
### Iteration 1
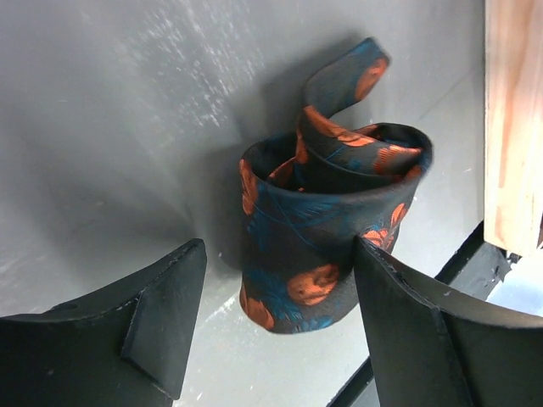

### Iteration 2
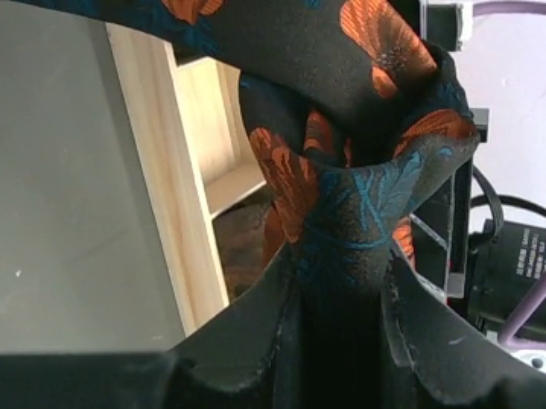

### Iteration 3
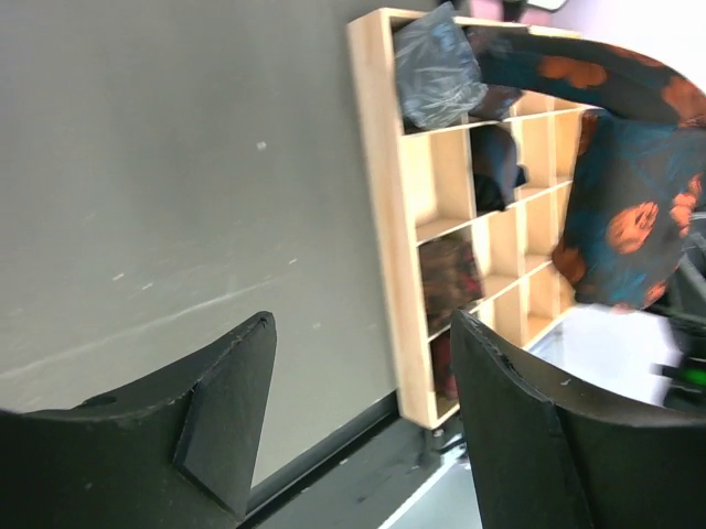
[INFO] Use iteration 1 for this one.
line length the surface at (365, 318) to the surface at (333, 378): 18.7 cm
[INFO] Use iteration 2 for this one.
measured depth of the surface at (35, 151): 37.5 cm
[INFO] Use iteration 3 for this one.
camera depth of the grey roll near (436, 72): 37.5 cm
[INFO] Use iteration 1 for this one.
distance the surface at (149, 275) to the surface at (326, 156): 7.8 cm
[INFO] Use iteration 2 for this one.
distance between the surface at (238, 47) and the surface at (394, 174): 3.6 cm
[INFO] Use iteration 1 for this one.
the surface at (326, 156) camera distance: 13.2 cm
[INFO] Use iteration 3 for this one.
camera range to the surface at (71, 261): 28.5 cm
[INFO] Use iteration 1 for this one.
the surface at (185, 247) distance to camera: 13.2 cm
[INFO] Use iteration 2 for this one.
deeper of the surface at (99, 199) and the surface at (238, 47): The surface at (99, 199)
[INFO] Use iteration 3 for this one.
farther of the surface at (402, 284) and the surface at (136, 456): The surface at (402, 284)
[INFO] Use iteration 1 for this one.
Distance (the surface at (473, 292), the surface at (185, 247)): 41.1 cm
